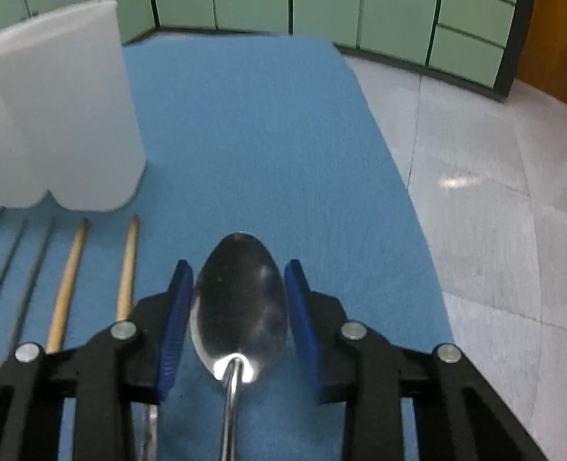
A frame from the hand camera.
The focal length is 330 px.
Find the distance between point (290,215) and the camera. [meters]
It's roughly 0.198 m from the lens.
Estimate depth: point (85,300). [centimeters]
It's roughly 15.4 cm from the lens.
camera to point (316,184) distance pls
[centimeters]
About 21.4 cm from the camera.
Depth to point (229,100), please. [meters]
Its depth is about 0.274 m.
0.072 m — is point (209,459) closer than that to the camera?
Nope.
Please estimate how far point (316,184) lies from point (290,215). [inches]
Roughly 1.3 in in a straight line.
